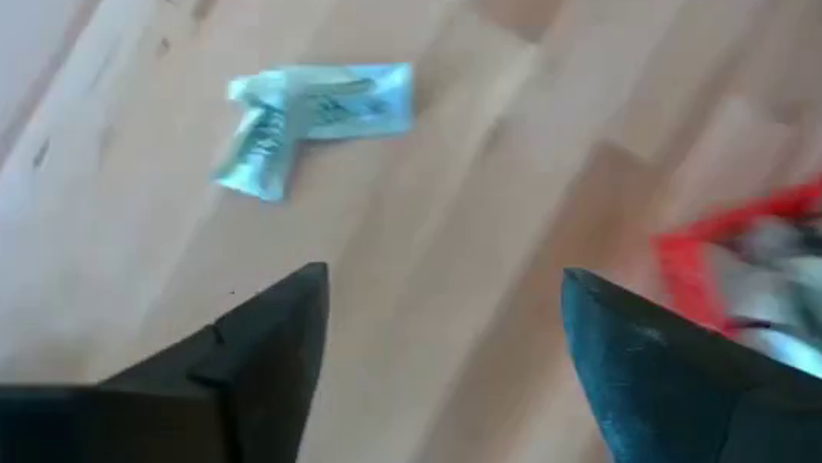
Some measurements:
From the jaws, how far left or right is the basket at (786,258)? No need to be exact. Write numbers in words.
Answer:
Right by fourteen centimetres
Would the basket at (786,258) remain out ahead of the end effector after it moves 10 centimetres forward? Yes or no?
Answer:
No
